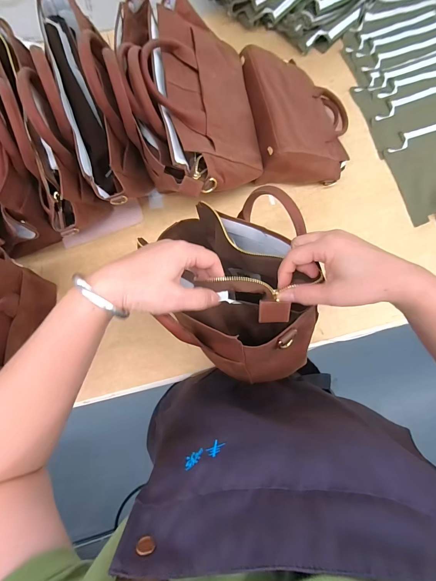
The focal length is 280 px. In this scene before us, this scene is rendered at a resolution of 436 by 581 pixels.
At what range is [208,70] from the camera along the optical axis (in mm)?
478

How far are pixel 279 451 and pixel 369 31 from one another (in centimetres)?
96.6

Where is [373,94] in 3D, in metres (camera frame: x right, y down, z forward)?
(0.370, -0.467, 0.668)

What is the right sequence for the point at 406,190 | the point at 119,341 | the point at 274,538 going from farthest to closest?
the point at 406,190 > the point at 119,341 > the point at 274,538

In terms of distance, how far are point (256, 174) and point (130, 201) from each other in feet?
0.921

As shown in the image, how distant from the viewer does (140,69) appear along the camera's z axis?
1.262 ft

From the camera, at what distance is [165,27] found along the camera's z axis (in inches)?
17.20

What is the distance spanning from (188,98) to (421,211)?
1.775 feet

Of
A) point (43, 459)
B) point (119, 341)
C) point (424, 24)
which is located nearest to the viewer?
point (43, 459)

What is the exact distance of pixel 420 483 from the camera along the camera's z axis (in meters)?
0.196

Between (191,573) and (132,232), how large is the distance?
0.572 m

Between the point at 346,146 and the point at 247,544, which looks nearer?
the point at 247,544

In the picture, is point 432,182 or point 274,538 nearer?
point 274,538

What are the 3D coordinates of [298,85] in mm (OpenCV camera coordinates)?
(169, -431, 588)

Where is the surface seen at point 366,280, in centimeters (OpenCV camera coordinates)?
(13.4, -0.9, 25.3)

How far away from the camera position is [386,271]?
249mm

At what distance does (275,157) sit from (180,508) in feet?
1.776

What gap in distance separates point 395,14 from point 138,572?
3.696 ft

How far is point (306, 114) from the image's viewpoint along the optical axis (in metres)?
0.582

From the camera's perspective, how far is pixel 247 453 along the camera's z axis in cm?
21.7

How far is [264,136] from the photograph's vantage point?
1.785 feet

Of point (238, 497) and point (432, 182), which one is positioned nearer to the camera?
point (238, 497)

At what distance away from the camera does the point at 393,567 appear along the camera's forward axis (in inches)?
5.64
